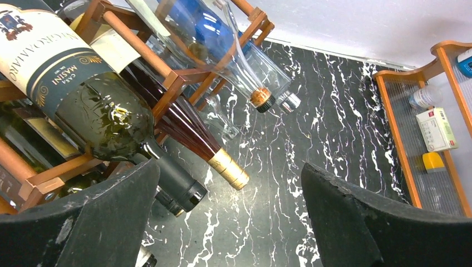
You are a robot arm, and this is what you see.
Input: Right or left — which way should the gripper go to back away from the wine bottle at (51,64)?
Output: right
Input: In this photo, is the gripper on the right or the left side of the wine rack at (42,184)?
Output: right
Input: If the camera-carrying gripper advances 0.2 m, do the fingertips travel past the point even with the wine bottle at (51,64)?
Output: yes
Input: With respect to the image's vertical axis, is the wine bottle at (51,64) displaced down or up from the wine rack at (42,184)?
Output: up
